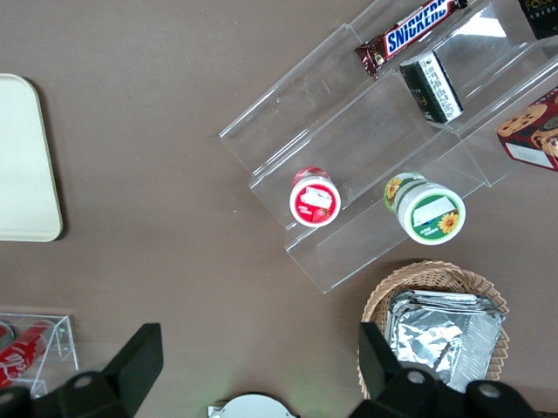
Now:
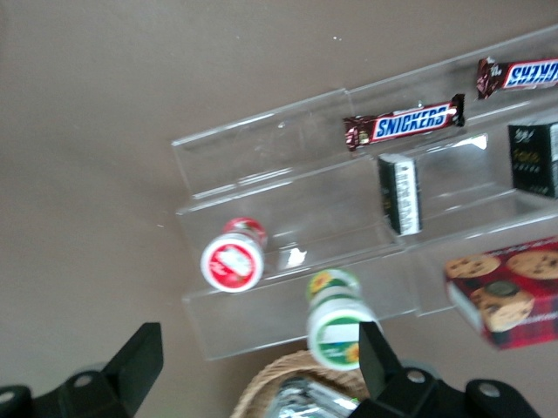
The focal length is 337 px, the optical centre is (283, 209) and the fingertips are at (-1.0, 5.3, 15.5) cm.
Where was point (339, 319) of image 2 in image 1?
[423, 201]
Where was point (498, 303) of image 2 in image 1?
[556, 133]
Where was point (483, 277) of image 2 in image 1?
[536, 121]
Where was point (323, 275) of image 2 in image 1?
[393, 182]
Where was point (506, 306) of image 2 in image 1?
out of view
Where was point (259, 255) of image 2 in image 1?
[333, 186]
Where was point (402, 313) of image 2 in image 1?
[473, 190]
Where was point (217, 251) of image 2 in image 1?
[299, 195]
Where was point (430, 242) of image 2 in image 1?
[475, 117]
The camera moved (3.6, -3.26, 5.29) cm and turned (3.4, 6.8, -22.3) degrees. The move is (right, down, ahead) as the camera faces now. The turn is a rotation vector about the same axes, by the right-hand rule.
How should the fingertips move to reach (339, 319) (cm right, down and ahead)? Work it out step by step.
In image 1: (423, 201)
Lens distortion: small
With the camera's turn undone = (423, 201) rotated by (-3.4, -6.8, 22.3) degrees = (369, 265)
Disparity in y = 265 - 319 = -54 px
Pixels from centre = 265 - 209 = 56 px
Depth = (focal length · move down - pixels from centre · move ahead) / disparity = (337 · (-3.26) - 56 · 5.29) / (-54) = (-1098.62 - 296.24) / (-54) = -1394.86 / (-54) = 25.8 cm
Right of the camera = (x - centre x) · depth / focal length = (339 - 283) · 25.8 / 337 = 4.3 cm
Down from the camera = (y - centre y) · depth / focal length = (319 - 209) · 25.8 / 337 = 8.4 cm
Offset = (right, down, depth) - fingertips = (4.3, 8.4, 25.8) - (-1.0, 5.3, 15.5) = (5.3, 3.1, 10.3) cm
If I closed now, would that point be between the fingertips? no
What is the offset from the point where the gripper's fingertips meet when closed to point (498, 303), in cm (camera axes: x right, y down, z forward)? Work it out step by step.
In image 1: (556, 133)
Lens distortion: small
With the camera's turn undone = (556, 133) rotated by (-3.4, -6.8, 22.3) degrees = (499, 251)
Disparity in y = 251 - 303 = -52 px
Pixels from centre = 251 - 209 = 42 px
Depth = (focal length · move down - pixels from centre · move ahead) / disparity = (337 · (-3.26) - 42 · 5.29) / (-52) = (-1098.62 - 222.18) / (-52) = -1320.8 / (-52) = 25.4 cm
Right of the camera ≈ 16.4 cm
Down from the camera ≈ 7.2 cm
Offset = (right, down, depth) - fingertips = (16.4, 7.2, 25.4) - (-1.0, 5.3, 15.5) = (17.4, 1.9, 9.9) cm
If I closed now, would that point be between the fingertips? no
